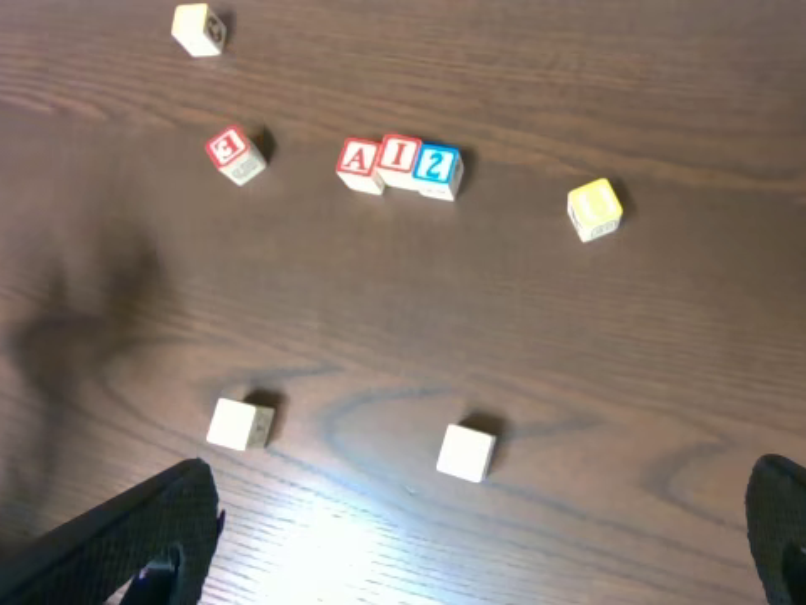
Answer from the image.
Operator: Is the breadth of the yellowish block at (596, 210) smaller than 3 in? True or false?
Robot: true
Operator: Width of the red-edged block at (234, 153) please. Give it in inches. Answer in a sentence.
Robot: To fit around the red-edged block at (234, 153), the fingers should spread 1.3 in.
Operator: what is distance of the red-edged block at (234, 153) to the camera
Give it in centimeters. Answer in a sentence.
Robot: The distance from the camera to the red-edged block at (234, 153) is 43.6 cm.
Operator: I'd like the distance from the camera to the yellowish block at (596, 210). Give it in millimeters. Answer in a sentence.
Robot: In this image, the depth of the yellowish block at (596, 210) is roughly 380 mm.
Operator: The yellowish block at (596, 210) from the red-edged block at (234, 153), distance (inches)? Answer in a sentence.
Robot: The yellowish block at (596, 210) and the red-edged block at (234, 153) are 11.4 in apart.
